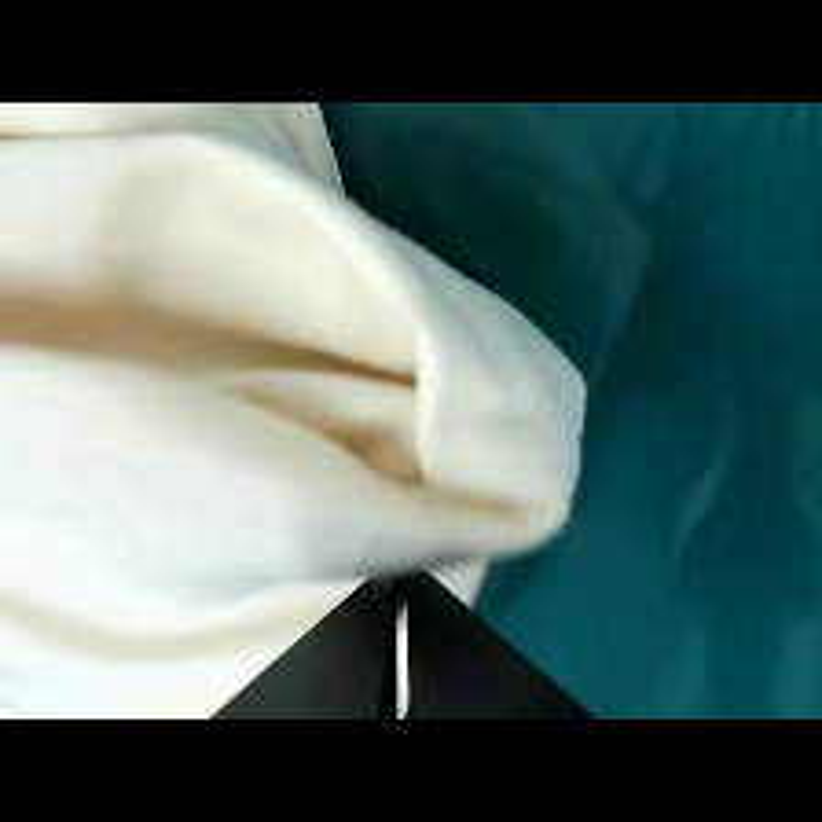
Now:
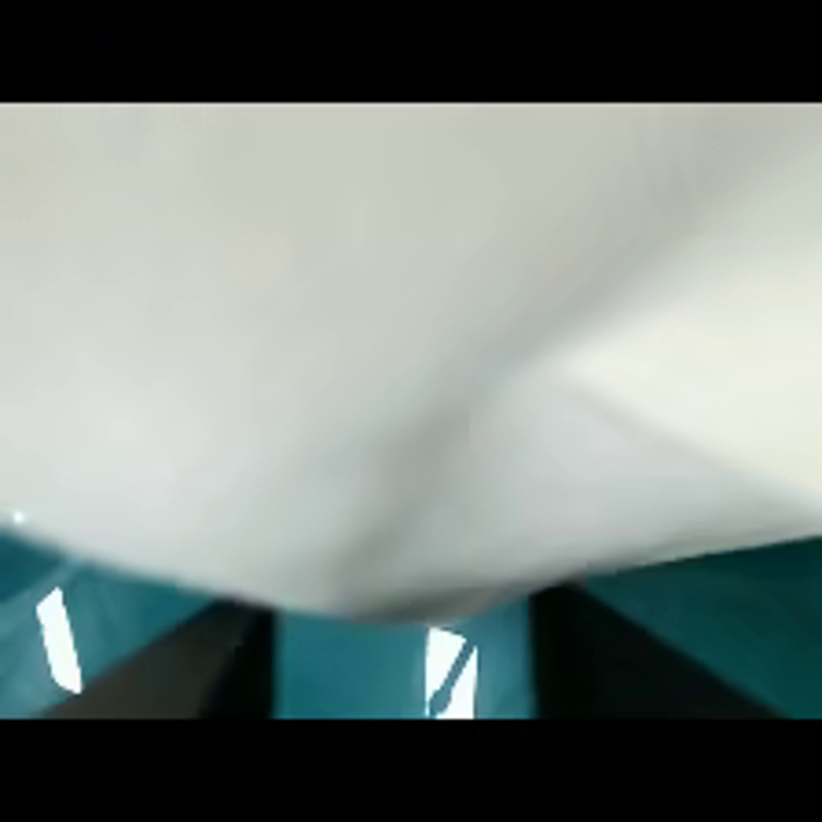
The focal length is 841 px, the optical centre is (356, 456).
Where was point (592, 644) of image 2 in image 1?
on the gripper
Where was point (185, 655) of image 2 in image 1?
on the gripper
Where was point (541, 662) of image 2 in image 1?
on the gripper
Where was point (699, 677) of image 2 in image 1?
on the gripper
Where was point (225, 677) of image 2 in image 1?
on the gripper
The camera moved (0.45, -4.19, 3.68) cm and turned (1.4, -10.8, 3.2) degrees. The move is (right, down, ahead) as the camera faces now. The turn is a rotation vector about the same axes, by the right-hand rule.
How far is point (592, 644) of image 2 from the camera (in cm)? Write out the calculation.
In image 1: it moves with the camera, so can't triangulate
Estimated depth ~ 12.6 cm
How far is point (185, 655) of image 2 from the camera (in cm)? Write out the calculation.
In image 1: it moves with the camera, so can't triangulate
Estimated depth ~ 12.5 cm
